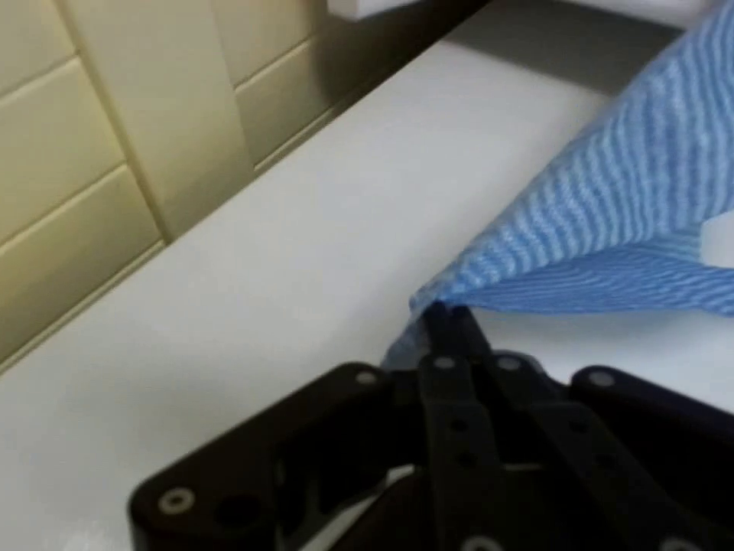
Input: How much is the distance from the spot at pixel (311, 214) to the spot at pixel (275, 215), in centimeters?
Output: Roughly 2.6 cm.
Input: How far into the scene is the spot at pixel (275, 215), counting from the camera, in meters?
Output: 0.404 m or so.
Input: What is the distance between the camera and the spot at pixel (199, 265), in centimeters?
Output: The spot at pixel (199, 265) sits about 37.7 cm away.
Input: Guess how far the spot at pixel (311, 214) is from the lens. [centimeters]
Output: 40.4 cm.
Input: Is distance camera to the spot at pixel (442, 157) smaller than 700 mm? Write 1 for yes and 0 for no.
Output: 1
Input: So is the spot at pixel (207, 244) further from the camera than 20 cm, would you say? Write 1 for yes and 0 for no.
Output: 1
